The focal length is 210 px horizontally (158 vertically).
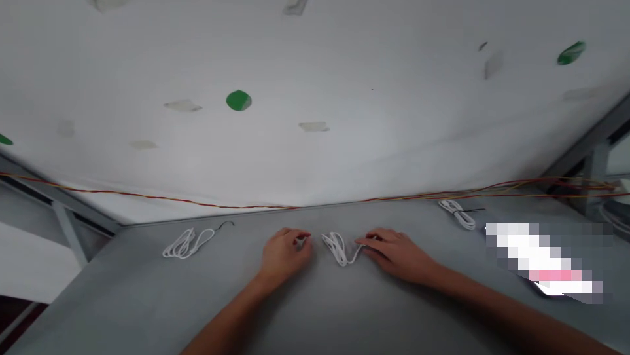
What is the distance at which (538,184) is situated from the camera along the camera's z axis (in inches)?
21.41

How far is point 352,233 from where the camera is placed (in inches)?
17.97

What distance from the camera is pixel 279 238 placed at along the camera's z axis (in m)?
0.35

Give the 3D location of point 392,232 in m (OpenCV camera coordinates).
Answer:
(0.145, 0.139, 0.384)

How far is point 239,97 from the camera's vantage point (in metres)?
0.34

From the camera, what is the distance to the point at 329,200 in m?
0.55

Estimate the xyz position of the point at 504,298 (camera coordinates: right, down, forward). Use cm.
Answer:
(25.7, 21.8, 26.7)

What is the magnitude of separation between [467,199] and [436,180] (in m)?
0.09

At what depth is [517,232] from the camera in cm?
50.8

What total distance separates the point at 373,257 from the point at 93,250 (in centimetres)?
70.7

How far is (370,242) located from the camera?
37.3cm

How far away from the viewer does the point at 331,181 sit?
0.51 meters

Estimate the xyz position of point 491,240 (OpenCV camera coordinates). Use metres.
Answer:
(0.336, 0.161, 0.394)

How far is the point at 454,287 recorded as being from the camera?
0.927 ft
